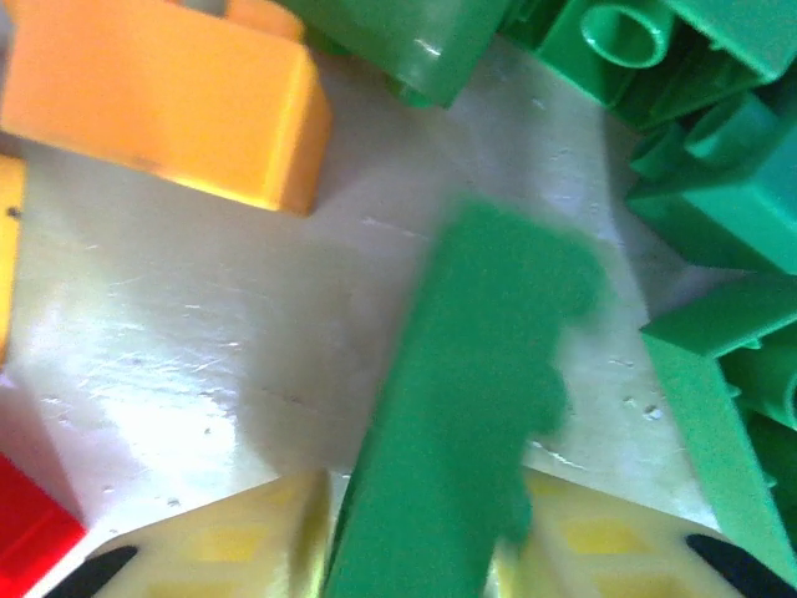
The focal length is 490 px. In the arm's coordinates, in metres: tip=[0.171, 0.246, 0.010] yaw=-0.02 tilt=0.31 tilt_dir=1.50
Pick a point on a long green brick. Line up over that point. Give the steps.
Long green brick: pixel (467, 410)
Where the gripper would land: (411, 489)
Offset right in the image ~ 0.009 m
Offset up in the image ~ 0.021 m
Image right, in the arm's axes = (cos(yaw), sin(yaw)) = (cos(-0.02), sin(-0.02)) = (1.000, -0.020)
Image up, in the arm's axes = (-sin(yaw), cos(yaw)) = (0.020, 1.000)
Move = offset right * image right + offset up * image up = 0.009 * (1.000, -0.020) + 0.021 * (0.020, 1.000) = (0.009, 0.021) m
Target = tip + move = (0.171, 0.246) + (0.009, 0.021) = (0.180, 0.267) m
Length of the move = sqrt(0.009**2 + 0.021**2) = 0.023 m
Lined up before the move (within 0.02 m)? 0.023 >= 0.02, so no
